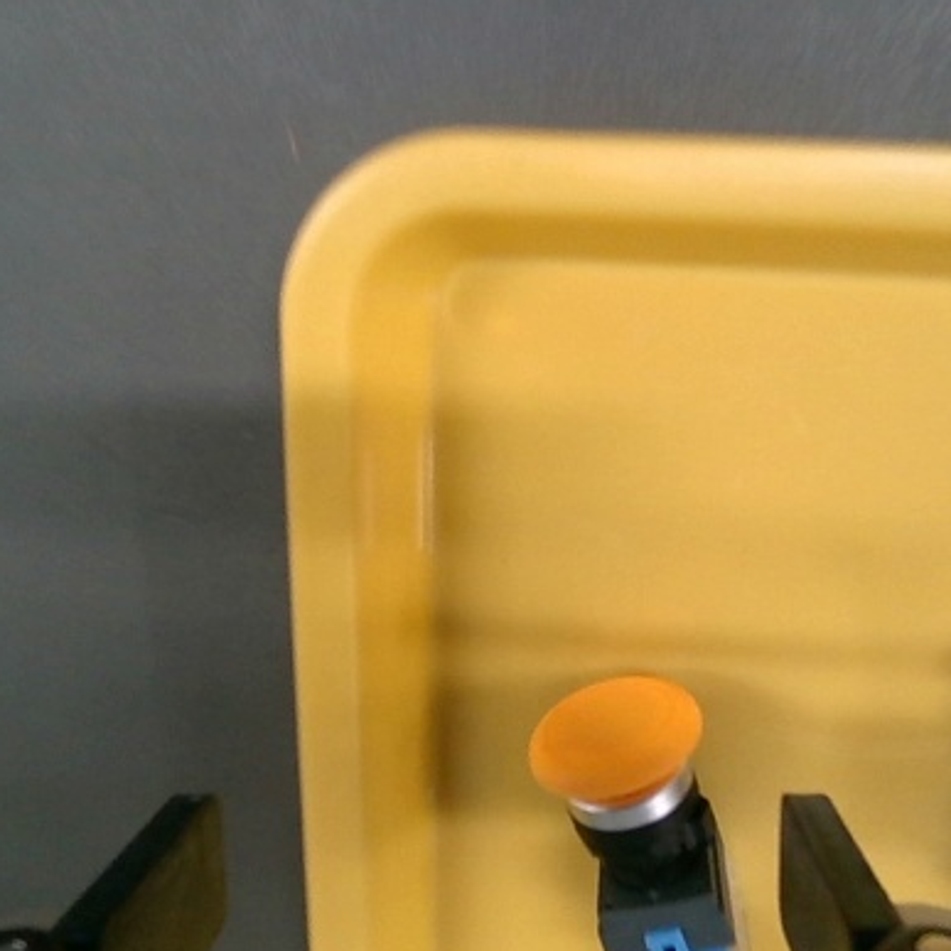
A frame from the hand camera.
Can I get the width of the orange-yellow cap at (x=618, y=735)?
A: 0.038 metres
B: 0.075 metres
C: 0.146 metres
A
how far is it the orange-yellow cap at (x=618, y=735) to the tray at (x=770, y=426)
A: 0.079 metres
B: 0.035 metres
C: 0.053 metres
A
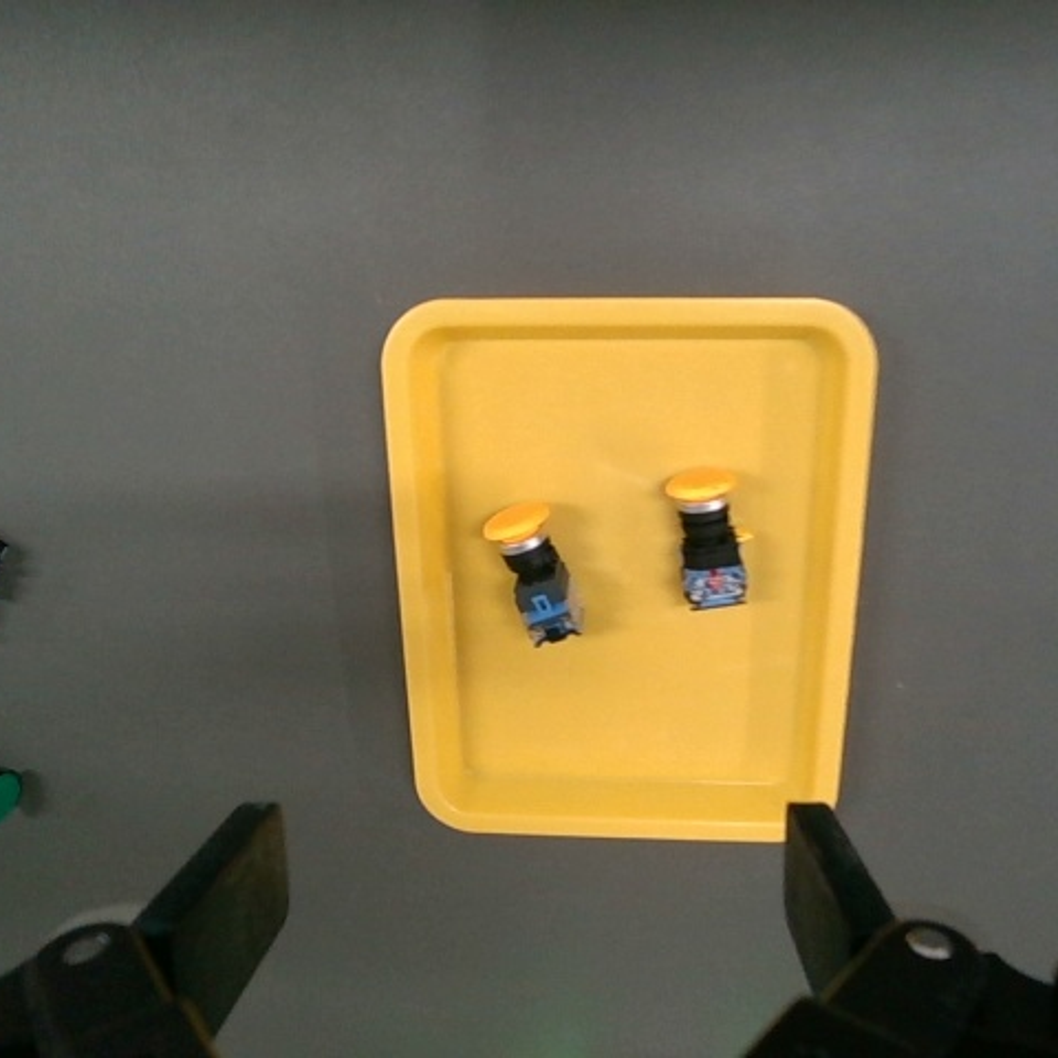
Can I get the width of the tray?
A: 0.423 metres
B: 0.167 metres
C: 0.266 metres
C
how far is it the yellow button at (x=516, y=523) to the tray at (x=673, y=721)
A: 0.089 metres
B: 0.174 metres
B
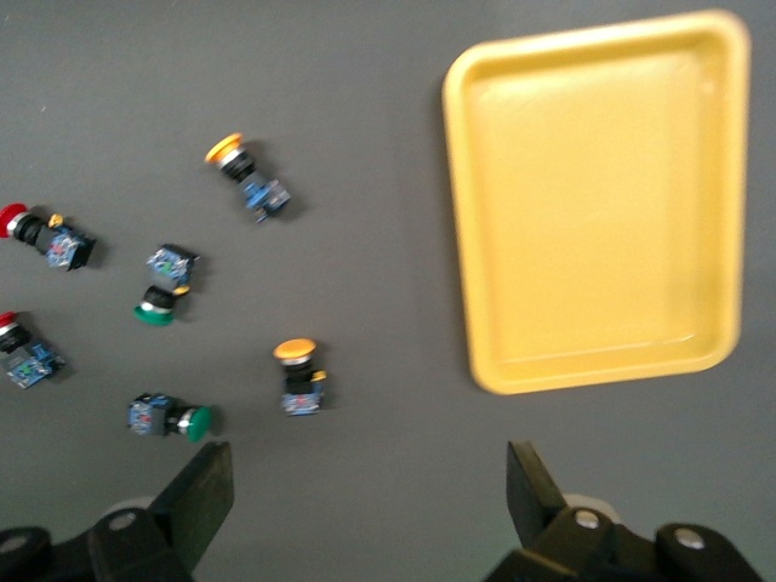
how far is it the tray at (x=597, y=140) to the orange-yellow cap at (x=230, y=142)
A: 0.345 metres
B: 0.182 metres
A
